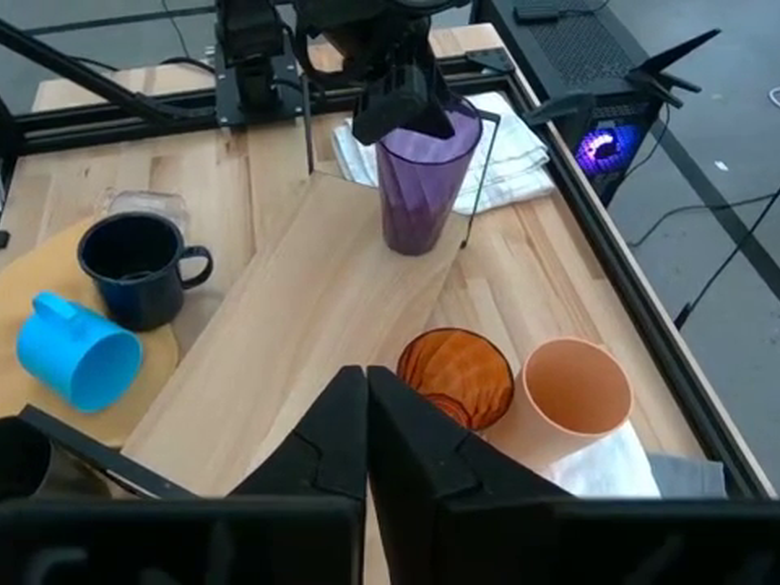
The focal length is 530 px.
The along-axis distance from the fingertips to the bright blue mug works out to 0.33 meters.
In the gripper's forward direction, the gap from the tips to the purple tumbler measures 0.36 meters.
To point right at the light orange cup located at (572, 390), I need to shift 0.19 meters to the right and 0.16 meters down.
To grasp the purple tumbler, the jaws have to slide right.
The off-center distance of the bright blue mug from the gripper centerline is 0.23 meters to the left.
